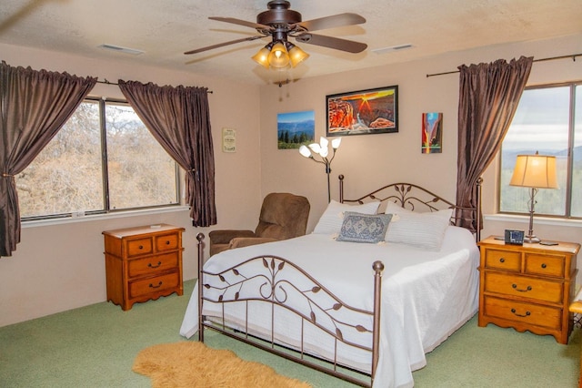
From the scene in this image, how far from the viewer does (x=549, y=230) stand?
3.90 metres

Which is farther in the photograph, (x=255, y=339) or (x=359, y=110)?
(x=359, y=110)

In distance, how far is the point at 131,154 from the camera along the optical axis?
190 inches

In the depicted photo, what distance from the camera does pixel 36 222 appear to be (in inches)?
160

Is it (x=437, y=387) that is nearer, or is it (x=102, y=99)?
(x=437, y=387)

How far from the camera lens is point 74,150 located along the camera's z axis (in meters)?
4.36

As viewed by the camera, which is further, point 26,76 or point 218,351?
point 26,76

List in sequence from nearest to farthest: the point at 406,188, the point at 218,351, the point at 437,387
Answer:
the point at 437,387, the point at 218,351, the point at 406,188

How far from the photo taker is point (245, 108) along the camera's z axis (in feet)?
19.4

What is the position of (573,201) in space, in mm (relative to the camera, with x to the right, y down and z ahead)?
(2472, 68, 3850)

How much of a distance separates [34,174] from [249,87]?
2890 millimetres

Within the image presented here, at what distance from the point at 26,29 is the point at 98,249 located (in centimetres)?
213

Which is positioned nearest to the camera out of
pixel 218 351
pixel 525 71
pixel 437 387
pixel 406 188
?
pixel 437 387

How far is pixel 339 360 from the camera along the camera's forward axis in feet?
8.83

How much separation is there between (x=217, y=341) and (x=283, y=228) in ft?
6.15

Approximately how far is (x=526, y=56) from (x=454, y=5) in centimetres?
138

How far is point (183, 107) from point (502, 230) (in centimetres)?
361

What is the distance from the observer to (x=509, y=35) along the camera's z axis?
12.2 feet

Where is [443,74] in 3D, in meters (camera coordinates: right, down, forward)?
(1.54, -1.21, 4.44)

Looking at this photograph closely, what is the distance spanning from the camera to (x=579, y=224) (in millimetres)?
3717

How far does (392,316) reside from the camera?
2.58 metres

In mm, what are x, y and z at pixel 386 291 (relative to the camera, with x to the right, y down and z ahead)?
(579, 590, 2652)

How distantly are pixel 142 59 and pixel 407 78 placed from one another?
2.78 metres
